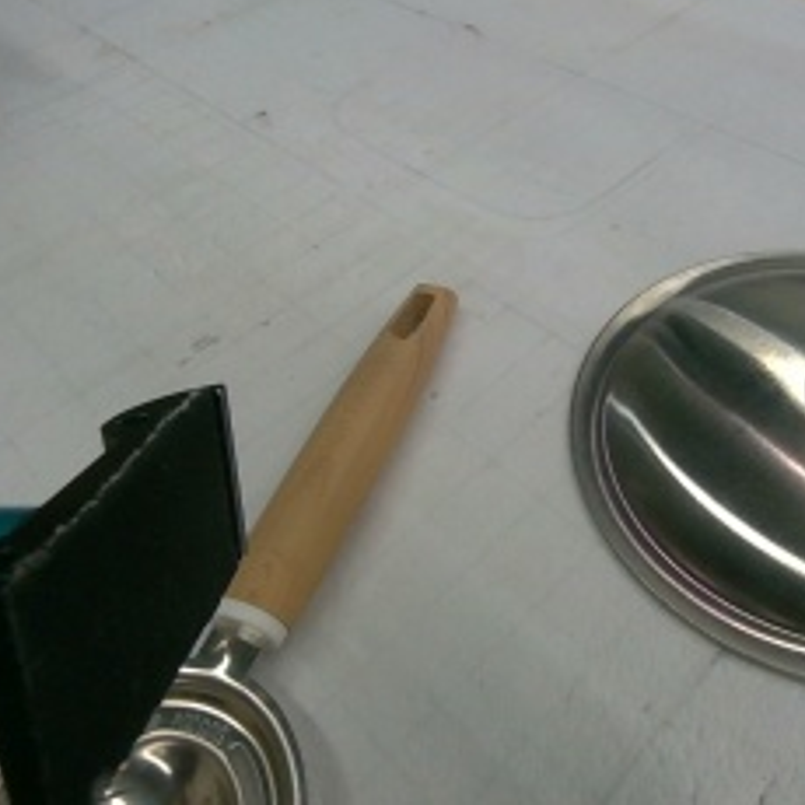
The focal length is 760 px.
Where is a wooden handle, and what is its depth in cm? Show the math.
Position in the image: (320, 495)
Endpoints: (315, 430), (379, 466)
Size in the image = sqrt((379 - 315)^2 + (466 - 430)^2) = 73 px
True size: about 2.0 cm
Depth = focal length * true size / size in the image = 760 * 2.0 / 73 = 20.8 cm
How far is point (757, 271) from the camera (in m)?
0.251
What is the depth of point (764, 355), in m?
0.221
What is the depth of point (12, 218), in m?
0.311
